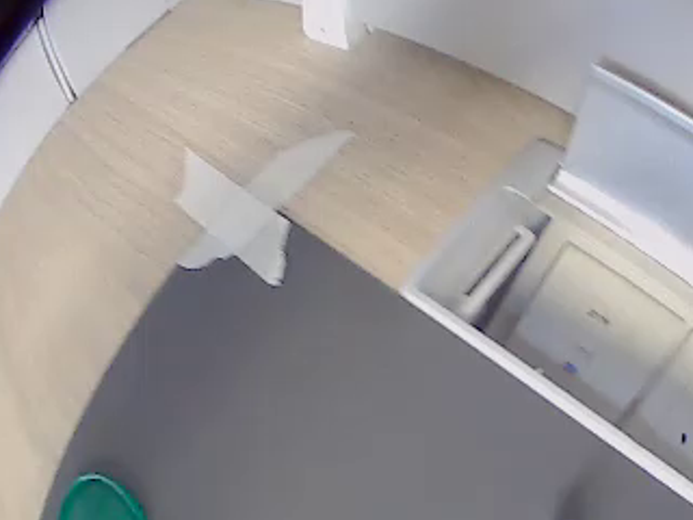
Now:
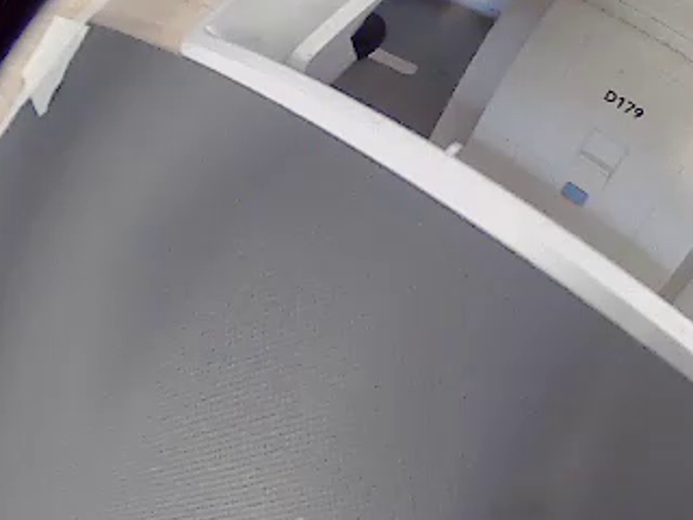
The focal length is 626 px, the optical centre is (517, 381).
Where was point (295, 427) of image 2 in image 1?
[491, 462]
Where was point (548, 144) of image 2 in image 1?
[557, 339]
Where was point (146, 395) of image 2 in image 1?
[422, 452]
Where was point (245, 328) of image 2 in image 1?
[470, 429]
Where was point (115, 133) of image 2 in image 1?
[375, 332]
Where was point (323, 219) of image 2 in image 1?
[498, 394]
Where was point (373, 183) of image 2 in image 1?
[515, 382]
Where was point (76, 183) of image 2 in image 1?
[350, 351]
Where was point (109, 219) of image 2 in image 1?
[387, 377]
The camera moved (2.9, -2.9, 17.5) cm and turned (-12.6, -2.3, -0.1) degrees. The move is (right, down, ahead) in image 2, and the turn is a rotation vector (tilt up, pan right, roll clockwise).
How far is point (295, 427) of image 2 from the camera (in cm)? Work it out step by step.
Match in image 1: (491, 462)
Lens distortion: too large to triangulate
Depth by eye ≈ 7.8 cm
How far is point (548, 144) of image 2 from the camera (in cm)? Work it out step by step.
Match in image 1: (557, 339)
Lens distortion: too large to triangulate
Depth by eye ≈ 19.6 cm
